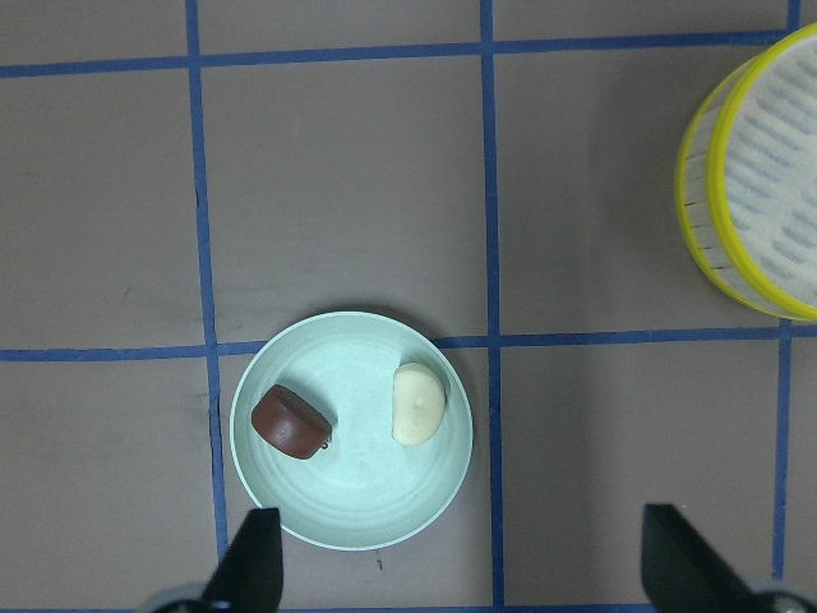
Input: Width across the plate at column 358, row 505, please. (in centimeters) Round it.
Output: Approx. 20 centimeters.
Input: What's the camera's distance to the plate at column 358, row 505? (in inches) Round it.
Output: Approx. 20 inches.
